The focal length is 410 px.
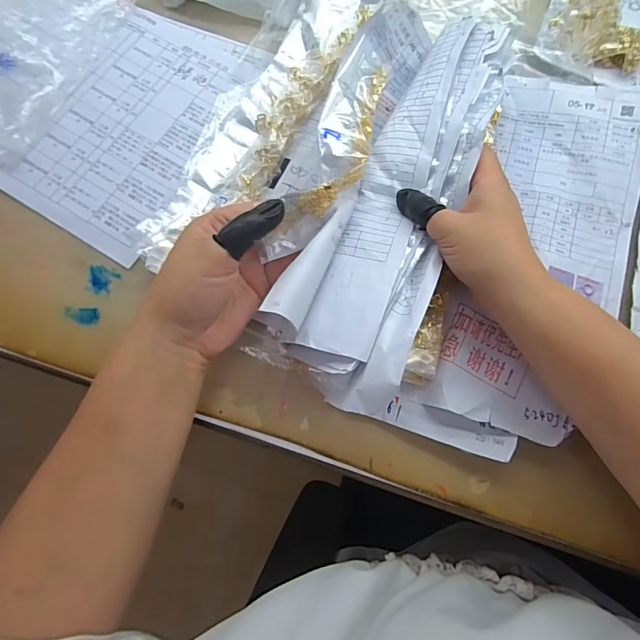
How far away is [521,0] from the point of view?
13.39 inches

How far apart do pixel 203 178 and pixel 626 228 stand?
342 millimetres

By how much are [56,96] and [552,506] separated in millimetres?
521

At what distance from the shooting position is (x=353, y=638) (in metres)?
0.24

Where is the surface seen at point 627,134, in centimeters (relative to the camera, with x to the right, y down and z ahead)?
(25.3, -15.2, 28.7)

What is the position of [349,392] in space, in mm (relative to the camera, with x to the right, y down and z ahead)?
(20, 41, 253)

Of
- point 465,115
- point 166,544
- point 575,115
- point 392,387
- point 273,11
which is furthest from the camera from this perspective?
point 166,544

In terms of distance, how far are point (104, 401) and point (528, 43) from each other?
1.428 feet

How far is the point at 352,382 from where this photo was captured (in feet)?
0.83

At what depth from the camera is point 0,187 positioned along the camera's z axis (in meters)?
0.36

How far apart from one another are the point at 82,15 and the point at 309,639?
0.53 meters

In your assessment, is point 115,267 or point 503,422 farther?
point 115,267

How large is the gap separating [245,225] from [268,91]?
179 millimetres

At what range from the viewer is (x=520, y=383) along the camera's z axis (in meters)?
0.28

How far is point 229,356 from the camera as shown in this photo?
316mm

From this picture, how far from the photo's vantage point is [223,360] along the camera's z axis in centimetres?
31.8

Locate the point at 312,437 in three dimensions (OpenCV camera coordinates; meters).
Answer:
(-0.002, 0.079, 0.304)

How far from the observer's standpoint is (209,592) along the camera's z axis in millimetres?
1068

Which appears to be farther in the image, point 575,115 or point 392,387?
point 575,115

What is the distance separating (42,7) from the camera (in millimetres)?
394

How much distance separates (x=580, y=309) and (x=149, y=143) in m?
0.36

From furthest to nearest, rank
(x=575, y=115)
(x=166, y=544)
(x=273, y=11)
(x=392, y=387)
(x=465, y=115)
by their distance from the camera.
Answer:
(x=166, y=544) → (x=273, y=11) → (x=575, y=115) → (x=465, y=115) → (x=392, y=387)

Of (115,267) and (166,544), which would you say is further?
(166,544)
